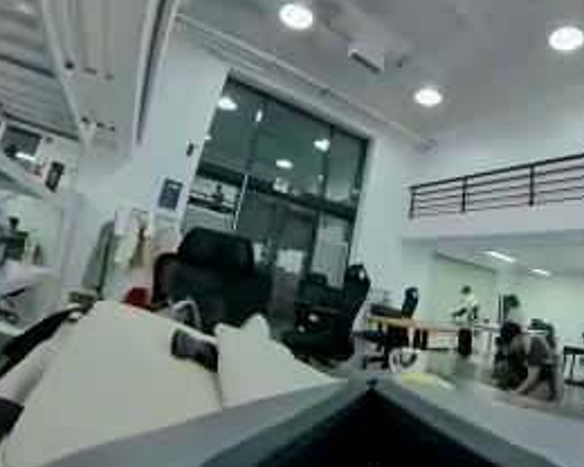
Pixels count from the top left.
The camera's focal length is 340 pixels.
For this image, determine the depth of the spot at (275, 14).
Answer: Maybe 5681 mm.
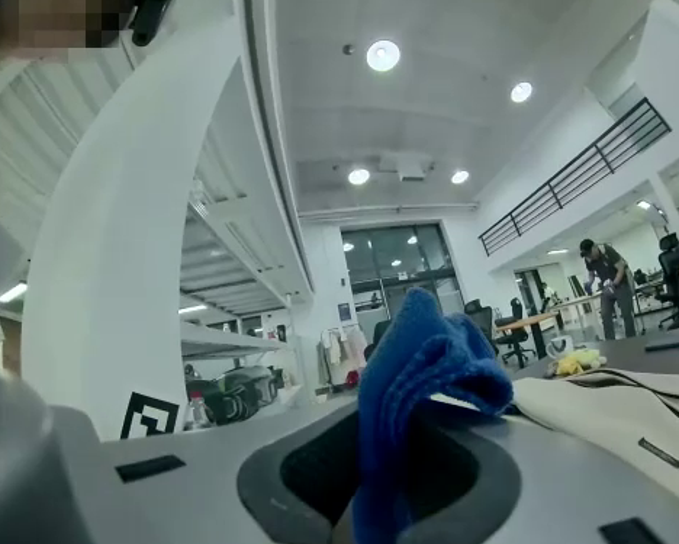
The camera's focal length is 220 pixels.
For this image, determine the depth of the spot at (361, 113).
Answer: Maybe 4491 mm.
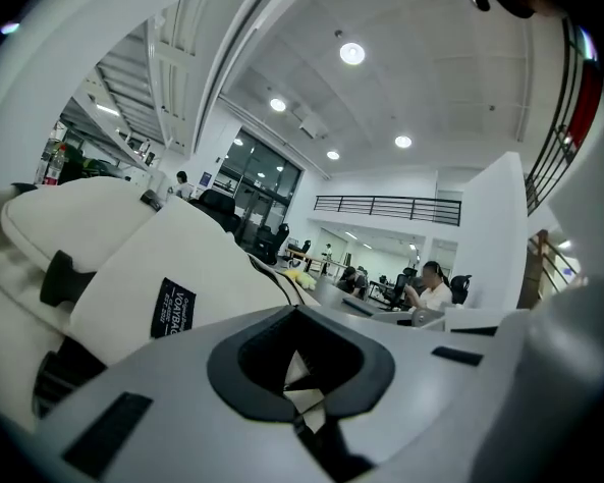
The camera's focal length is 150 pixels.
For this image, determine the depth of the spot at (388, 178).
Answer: Maybe 5317 mm.
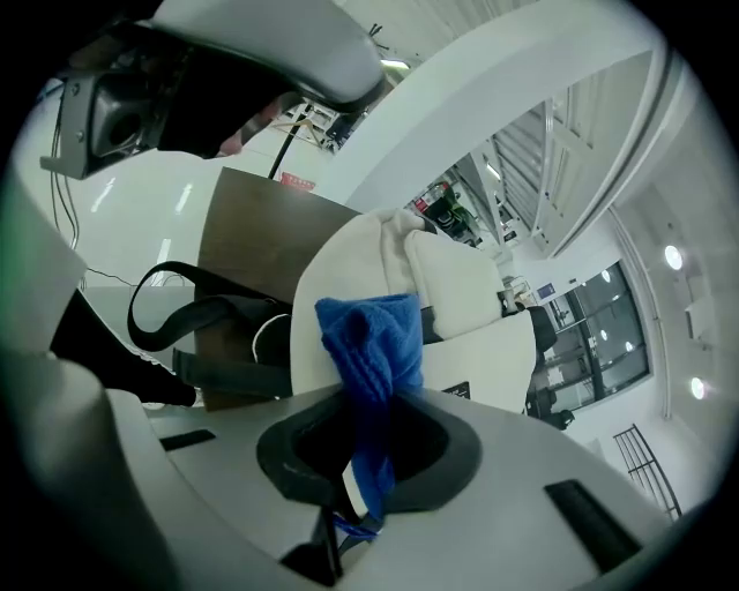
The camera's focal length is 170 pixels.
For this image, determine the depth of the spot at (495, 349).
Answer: Maybe 155 mm.
